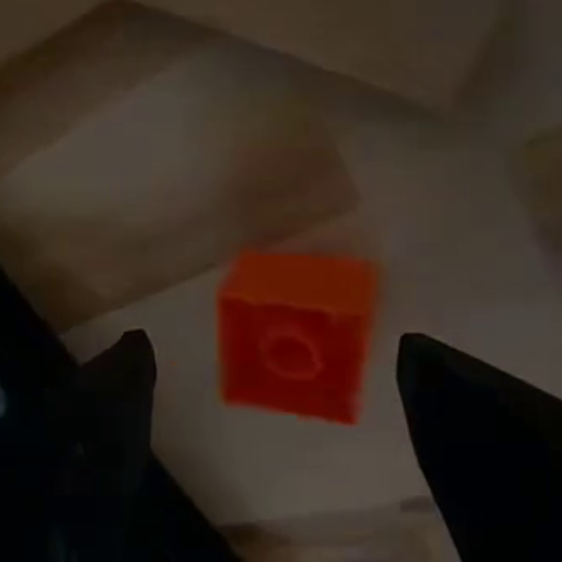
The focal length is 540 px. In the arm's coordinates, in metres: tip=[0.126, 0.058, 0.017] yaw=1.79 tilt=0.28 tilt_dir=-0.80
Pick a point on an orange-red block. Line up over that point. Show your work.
Orange-red block: pixel (299, 336)
Spot straight below the gripper: (287, 348)
Offset right in the image ~ 0.002 m
Offset up in the image ~ 0.004 m
Image right, in the arm's axes = (cos(yaw), sin(yaw)) = (cos(1.79), sin(1.79)) = (-0.217, 0.976)
Image up, in the arm's axes = (-sin(yaw), cos(yaw)) = (-0.976, -0.217)
Move = offset right * image right + offset up * image up = 0.002 * (-0.217, 0.976) + 0.004 * (-0.976, -0.217) = (-0.004, 0.001) m
New position = tip + move = (0.126, 0.058) + (-0.004, 0.001) = (0.122, 0.059) m
Length of the move = sqrt((-0.004)**2 + 0.001**2) = 0.004 m
Already lined up (within 0.02 m)? 0.004 < 0.02, so yes
